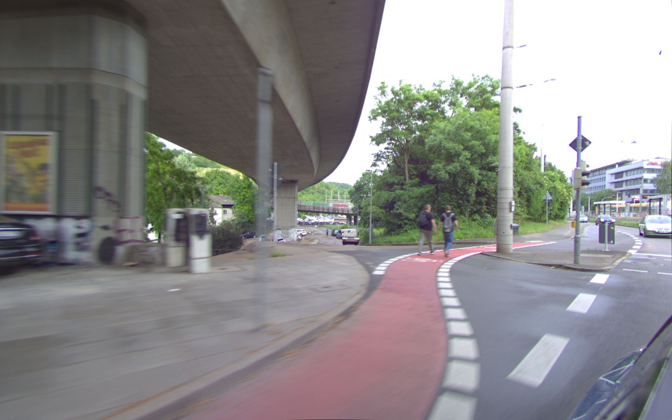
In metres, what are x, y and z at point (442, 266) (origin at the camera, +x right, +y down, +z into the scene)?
(3.05, 1.60, 9.49)

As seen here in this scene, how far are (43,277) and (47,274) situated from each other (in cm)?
48

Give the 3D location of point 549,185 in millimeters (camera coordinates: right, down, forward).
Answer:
(20056, -1825, 31974)

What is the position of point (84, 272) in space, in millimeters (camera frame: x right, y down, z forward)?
(-5200, 1352, 7327)

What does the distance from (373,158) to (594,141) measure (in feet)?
69.8

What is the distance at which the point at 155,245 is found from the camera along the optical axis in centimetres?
876

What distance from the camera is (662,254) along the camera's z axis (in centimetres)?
1241

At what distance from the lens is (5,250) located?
6.57 metres

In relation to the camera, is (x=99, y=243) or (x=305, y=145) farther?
(x=305, y=145)

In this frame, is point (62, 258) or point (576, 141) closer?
point (62, 258)

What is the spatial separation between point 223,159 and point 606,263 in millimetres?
33092

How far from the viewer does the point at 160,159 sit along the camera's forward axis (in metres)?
38.3

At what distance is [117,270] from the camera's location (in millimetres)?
7861

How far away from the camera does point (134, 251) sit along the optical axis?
29.0 ft

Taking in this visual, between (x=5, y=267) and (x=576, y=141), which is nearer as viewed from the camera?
(x=5, y=267)

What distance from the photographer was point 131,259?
8932 mm

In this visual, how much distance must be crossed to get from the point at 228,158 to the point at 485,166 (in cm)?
2438

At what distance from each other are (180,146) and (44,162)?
68.9 feet

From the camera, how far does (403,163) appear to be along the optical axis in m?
29.6

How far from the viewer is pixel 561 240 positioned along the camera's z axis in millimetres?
19647

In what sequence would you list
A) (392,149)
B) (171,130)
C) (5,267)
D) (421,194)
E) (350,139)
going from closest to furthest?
(5,267), (171,130), (421,194), (392,149), (350,139)

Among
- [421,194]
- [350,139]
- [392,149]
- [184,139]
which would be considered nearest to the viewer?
[184,139]

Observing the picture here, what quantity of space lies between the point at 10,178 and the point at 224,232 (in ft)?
135
